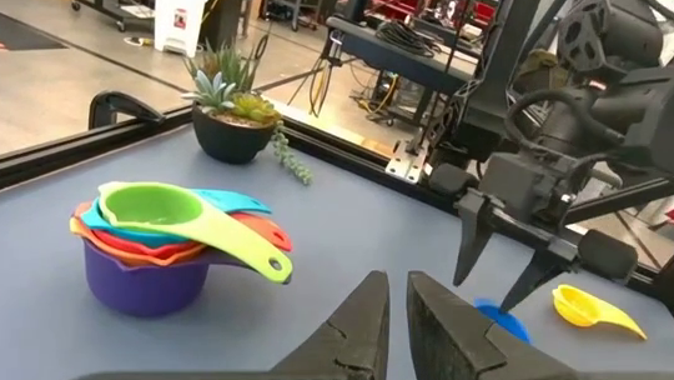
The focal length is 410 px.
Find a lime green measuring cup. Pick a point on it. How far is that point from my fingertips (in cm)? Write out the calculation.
Where the fingertips would meet: at (399, 288), depth ≈ 11.0 cm
Lime green measuring cup: at (142, 206), depth ≈ 27.3 cm
Ahead = object depth - fingertip depth = 27.3 - 11.0 = 16.3 cm
Right of the fingertips ≈ -15.9 cm
Down from the fingertips ≈ -2.7 cm
Total distance = √(ahead² + right² + down²) = √(16.3² + (-15.9)² + (-2.7)²) = 22.9 cm
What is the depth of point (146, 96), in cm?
281.7
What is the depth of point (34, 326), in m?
0.25
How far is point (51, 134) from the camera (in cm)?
207.4
